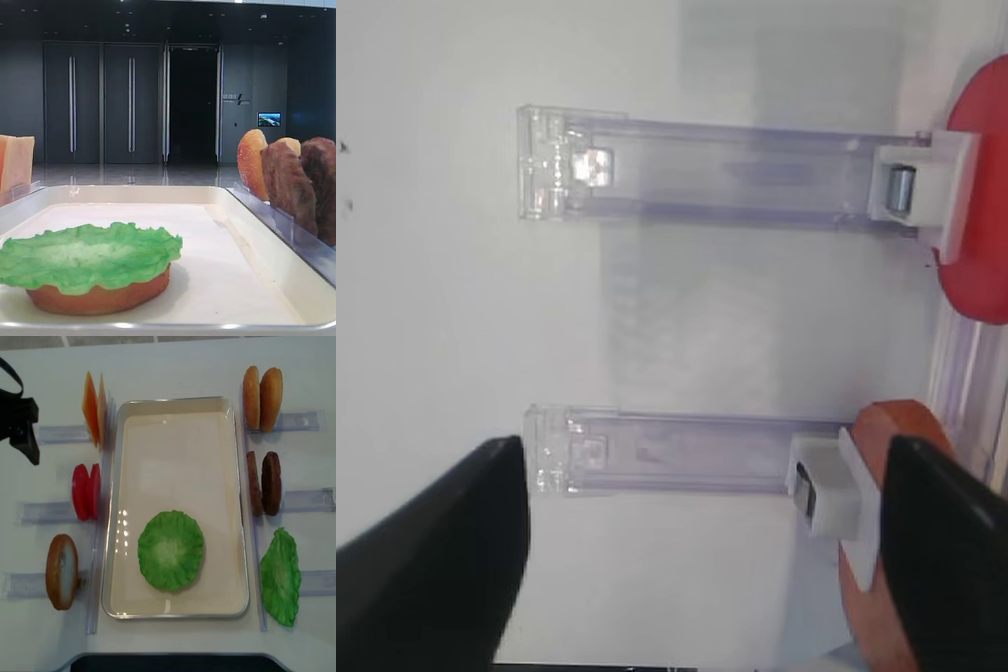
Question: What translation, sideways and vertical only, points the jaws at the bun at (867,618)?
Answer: Approximately 5.6 cm to the right and 11.4 cm down.

